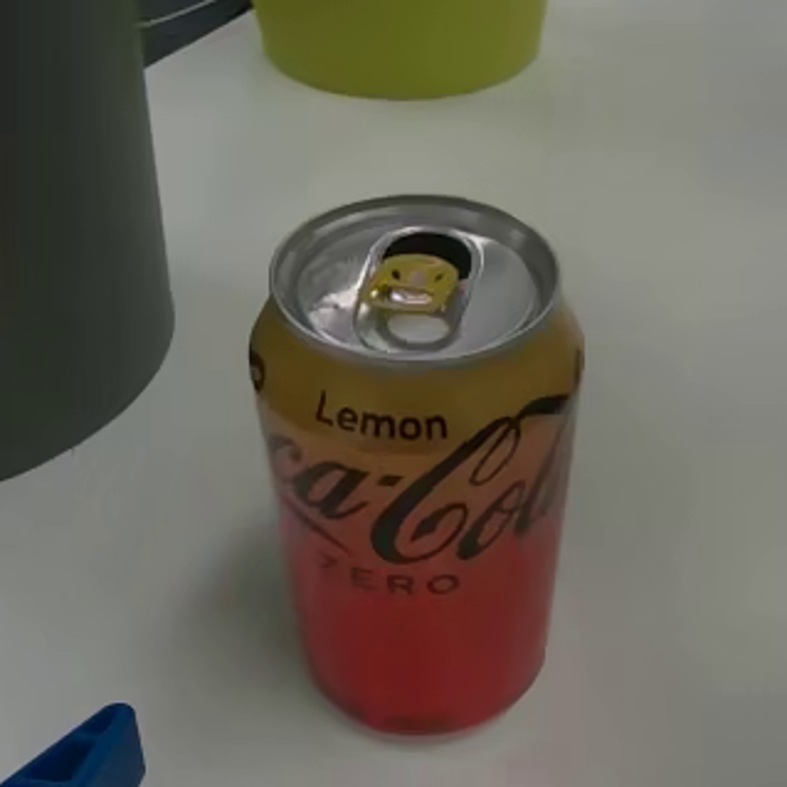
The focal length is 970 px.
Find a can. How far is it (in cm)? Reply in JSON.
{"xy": [418, 469], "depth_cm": 17.6}
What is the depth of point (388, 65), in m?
0.496
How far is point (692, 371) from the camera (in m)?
0.361
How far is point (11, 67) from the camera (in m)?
0.242
